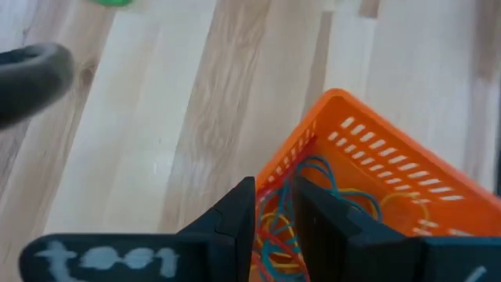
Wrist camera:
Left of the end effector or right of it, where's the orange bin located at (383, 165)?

right

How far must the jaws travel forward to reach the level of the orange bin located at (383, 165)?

~0.049 meters

